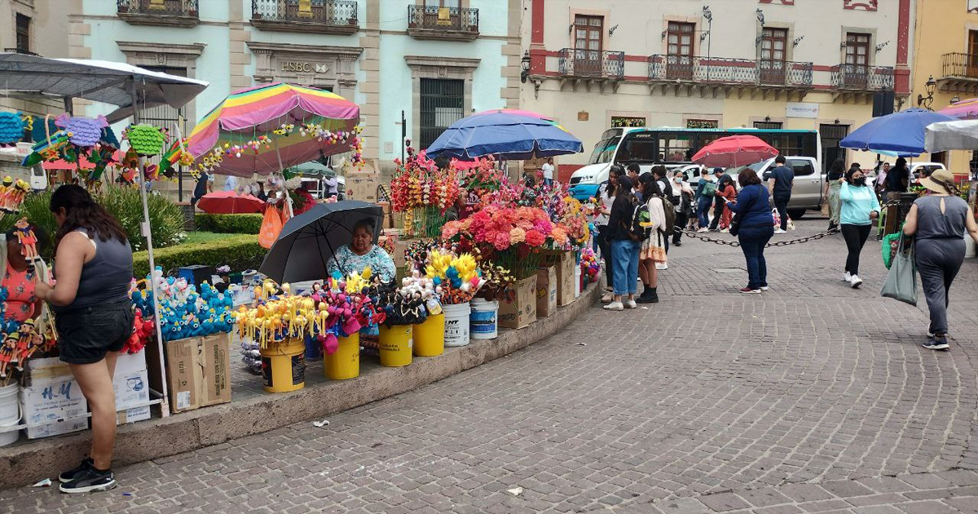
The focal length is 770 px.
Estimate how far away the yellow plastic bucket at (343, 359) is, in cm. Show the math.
Edges: (341, 336), (341, 380)
True size ~ 32.8 cm
Size in the image = 380 - 336 = 44 px
Distance = focal length * true size / size in the image = 770 * 32.8 / 44 = 574.0 cm
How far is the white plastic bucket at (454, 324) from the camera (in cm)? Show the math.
Edges: (456, 303), (458, 346)
True size ~ 37.9 cm
Size in the image = sqrt((458 - 456)**2 + (346 - 303)**2) = 43 px
Distance = focal length * true size / size in the image = 770 * 37.9 / 43 = 678.7 cm
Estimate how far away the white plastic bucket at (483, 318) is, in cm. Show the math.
Edges: (483, 298), (483, 339)
True size ~ 38.0 cm
Size in the image = 339 - 298 = 41 px
Distance = focal length * true size / size in the image = 770 * 38.0 / 41 = 713.7 cm
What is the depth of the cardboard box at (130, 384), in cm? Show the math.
Edges: (126, 353), (133, 407)
True size ~ 33.0 cm
Size in the image = sqrt((133 - 126)**2 + (407 - 353)**2) = 54 px
Distance = focal length * true size / size in the image = 770 * 33.0 / 54 = 470.6 cm
